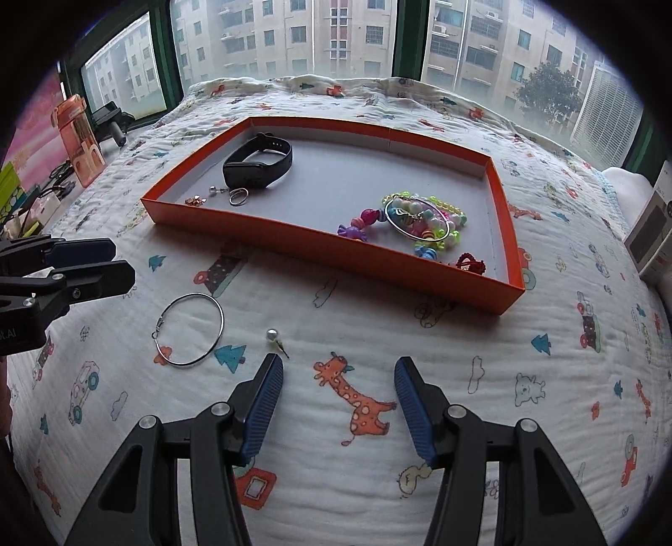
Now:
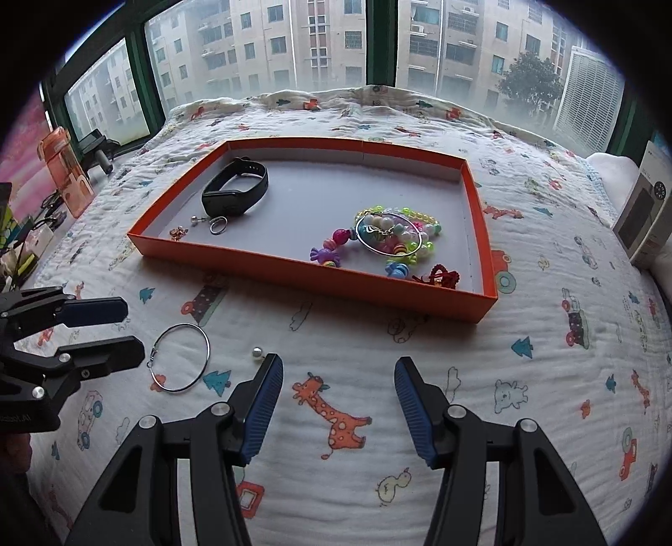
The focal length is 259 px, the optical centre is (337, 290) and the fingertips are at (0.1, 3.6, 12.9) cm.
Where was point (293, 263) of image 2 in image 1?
[322, 235]
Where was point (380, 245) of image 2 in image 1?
[408, 229]
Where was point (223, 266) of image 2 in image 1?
[244, 235]
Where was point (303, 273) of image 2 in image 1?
[329, 248]
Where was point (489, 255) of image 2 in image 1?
[514, 248]
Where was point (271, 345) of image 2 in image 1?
[292, 321]
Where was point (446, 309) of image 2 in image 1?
[473, 297]
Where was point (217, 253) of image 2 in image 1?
[239, 220]
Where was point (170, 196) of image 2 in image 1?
[188, 166]
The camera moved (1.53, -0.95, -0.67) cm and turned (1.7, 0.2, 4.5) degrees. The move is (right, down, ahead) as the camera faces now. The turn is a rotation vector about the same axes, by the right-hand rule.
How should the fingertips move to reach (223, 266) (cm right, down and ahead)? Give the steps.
Match in image 1: (244, 235)
Lens distortion: too large to triangulate
Depth by eye ≈ 17.3 cm
Right of the camera ≈ -8.2 cm
Down from the camera ≈ -1.8 cm
From the fingertips = (right, down, depth) - fingertips = (-8.2, -1.8, 17.3) - (0.1, 3.6, 12.9) = (-8.3, -5.4, 4.4) cm
Would the fingertips close on that exact spot? no
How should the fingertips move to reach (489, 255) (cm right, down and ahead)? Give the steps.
Match in image 1: (514, 248)
Lens distortion: too large to triangulate
Depth by eye ≈ 14.8 cm
Right of the camera ≈ 10.0 cm
Down from the camera ≈ -2.3 cm
From the fingertips = (right, down, depth) - fingertips = (10.0, -2.3, 14.8) - (0.1, 3.6, 12.9) = (9.9, -5.9, 1.9) cm
Would the fingertips close on that exact spot? no
